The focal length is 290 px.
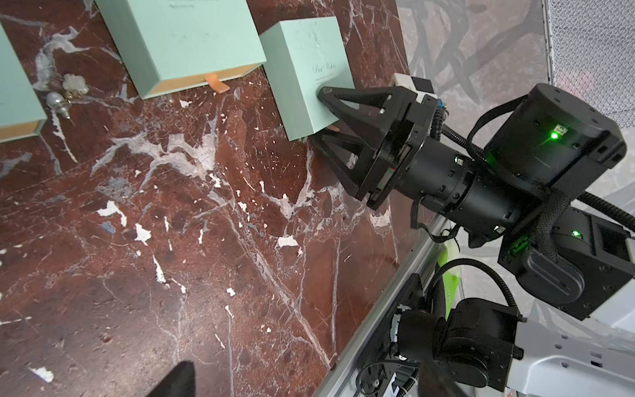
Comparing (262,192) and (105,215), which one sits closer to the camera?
(105,215)

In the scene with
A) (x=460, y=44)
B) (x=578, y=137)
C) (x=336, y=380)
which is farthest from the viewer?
(x=460, y=44)

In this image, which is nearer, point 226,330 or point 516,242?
point 226,330

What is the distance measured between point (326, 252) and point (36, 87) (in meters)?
0.27

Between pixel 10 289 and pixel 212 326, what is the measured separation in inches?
4.68

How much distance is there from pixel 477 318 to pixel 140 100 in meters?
0.40

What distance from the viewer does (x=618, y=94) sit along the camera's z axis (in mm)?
453

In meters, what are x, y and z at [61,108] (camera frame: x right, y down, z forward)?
(-0.144, -0.047, 0.161)

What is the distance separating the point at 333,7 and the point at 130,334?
15.32 inches

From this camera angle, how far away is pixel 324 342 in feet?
1.06

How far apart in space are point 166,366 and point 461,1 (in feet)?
2.10

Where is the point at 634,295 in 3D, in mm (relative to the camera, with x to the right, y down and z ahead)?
(236, 68, 227)

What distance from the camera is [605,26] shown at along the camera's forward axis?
17.37 inches

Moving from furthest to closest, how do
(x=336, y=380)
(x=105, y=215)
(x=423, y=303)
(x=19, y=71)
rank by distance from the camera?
(x=423, y=303)
(x=336, y=380)
(x=105, y=215)
(x=19, y=71)

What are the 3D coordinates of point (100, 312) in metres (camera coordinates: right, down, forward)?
(-0.129, 0.064, 0.168)

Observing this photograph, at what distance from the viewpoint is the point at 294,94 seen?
0.913 feet

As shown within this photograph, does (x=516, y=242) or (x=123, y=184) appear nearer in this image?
(x=123, y=184)

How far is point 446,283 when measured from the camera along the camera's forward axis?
569 mm

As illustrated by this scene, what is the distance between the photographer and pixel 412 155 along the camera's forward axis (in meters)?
0.25

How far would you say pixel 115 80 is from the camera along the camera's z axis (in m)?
0.19

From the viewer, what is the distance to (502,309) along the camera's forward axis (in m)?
0.36

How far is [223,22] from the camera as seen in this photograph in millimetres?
209

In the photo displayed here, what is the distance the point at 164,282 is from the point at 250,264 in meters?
0.07
